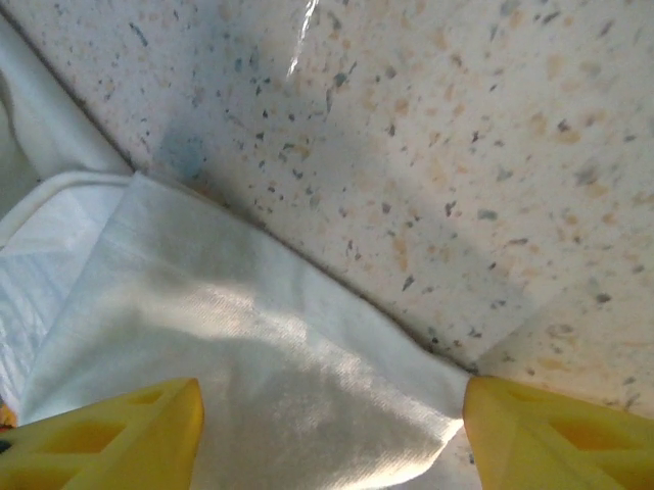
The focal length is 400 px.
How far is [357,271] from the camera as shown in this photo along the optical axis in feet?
0.323

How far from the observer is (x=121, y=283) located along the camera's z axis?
0.114m

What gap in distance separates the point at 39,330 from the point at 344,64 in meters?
0.340

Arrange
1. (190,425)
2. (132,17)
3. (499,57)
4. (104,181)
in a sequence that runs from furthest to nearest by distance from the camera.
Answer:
(104,181) > (132,17) > (190,425) > (499,57)

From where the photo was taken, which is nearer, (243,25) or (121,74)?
(243,25)

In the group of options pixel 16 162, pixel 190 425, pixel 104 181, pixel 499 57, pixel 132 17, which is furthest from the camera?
pixel 16 162

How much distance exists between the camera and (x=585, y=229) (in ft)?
0.216

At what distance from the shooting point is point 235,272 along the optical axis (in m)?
0.111

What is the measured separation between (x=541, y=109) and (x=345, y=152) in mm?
38

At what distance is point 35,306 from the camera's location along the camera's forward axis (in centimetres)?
28.9

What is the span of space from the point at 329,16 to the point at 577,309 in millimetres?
72

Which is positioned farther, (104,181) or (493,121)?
(104,181)

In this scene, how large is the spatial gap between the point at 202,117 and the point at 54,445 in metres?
0.081

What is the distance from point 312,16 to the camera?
0.078m

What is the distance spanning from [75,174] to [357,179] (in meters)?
0.107

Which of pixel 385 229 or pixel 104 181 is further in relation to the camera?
pixel 104 181

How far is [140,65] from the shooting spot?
0.114 metres

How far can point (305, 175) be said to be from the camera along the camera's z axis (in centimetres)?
9.6

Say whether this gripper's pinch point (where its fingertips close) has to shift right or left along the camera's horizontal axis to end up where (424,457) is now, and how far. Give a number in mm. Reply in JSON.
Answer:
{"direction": "right", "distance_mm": 22}

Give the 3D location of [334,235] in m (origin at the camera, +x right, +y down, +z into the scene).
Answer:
(0.001, -0.003, 0.098)

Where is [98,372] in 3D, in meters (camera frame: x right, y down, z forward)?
(-0.066, 0.036, 0.114)

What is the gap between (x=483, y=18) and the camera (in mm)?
62

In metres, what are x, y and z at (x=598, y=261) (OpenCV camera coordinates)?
(0.045, 0.002, 0.067)

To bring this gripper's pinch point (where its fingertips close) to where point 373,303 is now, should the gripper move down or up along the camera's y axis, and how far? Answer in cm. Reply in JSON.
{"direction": "up", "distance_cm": 2.1}

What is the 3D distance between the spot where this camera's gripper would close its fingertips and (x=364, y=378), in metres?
0.012

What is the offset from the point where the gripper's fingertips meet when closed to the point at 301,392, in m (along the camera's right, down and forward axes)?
(-0.008, 0.004, 0.014)

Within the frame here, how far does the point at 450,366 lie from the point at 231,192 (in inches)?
2.90
